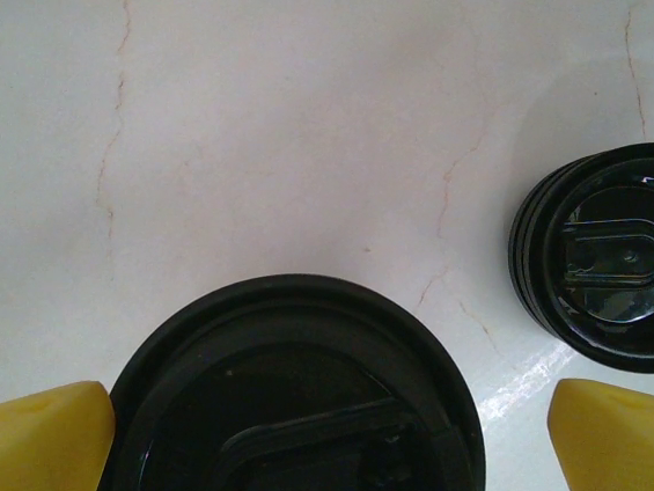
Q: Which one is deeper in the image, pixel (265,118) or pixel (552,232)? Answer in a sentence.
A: It would be pixel (265,118).
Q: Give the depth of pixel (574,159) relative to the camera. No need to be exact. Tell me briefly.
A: Roughly 224 mm.
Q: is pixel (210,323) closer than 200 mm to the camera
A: yes
